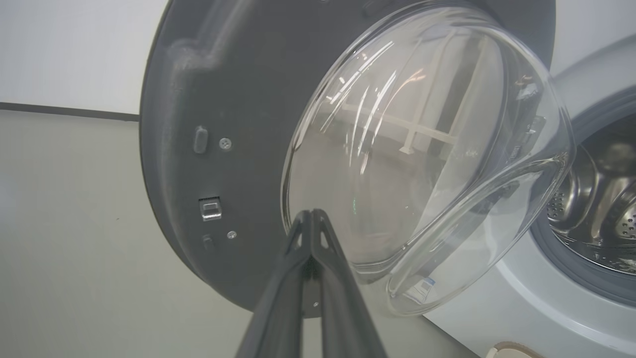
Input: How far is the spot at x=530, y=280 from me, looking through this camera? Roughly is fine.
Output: About 42cm.
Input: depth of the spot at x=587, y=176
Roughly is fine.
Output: About 35cm.
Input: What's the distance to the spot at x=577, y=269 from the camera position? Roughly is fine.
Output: About 37cm.
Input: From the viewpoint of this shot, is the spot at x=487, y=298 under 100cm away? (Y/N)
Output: Y.
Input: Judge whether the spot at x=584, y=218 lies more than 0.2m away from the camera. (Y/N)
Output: Y.
